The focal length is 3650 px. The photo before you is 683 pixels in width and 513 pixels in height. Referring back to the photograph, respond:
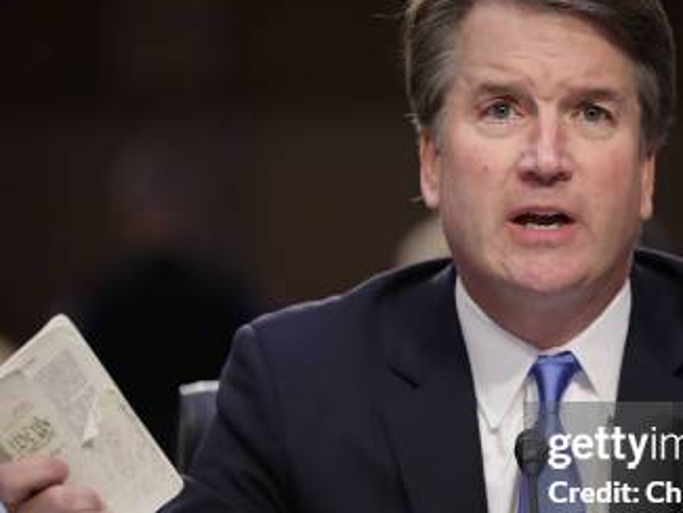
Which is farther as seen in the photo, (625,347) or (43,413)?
(625,347)

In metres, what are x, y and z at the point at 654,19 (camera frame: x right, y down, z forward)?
(0.38, -0.29, 4.45)

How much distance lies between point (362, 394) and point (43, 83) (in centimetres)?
1048

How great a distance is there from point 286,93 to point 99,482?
11.1 meters

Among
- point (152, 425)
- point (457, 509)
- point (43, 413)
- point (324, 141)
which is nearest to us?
point (43, 413)

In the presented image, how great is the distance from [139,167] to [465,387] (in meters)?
9.40

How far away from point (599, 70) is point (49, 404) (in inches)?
44.4

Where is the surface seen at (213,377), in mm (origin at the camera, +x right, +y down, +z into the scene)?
(-353, 333, 10057)

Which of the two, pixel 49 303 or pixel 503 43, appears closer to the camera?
pixel 503 43

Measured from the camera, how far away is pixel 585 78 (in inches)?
172

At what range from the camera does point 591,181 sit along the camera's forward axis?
14.2 feet

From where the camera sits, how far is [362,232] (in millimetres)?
14748

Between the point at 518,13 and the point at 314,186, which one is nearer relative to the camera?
the point at 518,13

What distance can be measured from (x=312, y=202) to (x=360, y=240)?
264mm

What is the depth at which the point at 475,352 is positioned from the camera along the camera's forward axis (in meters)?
4.54

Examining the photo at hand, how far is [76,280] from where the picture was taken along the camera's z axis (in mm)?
15262

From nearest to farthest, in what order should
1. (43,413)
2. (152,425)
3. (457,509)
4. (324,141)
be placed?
(43,413) → (457,509) → (152,425) → (324,141)

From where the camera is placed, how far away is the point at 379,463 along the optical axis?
14.4 feet

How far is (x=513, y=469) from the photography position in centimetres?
434

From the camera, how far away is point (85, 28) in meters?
14.8

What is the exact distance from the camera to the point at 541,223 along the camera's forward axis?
4.37 meters

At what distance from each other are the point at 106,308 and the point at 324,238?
4339 millimetres

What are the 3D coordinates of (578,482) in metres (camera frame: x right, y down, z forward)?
(0.27, 0.26, 4.16)
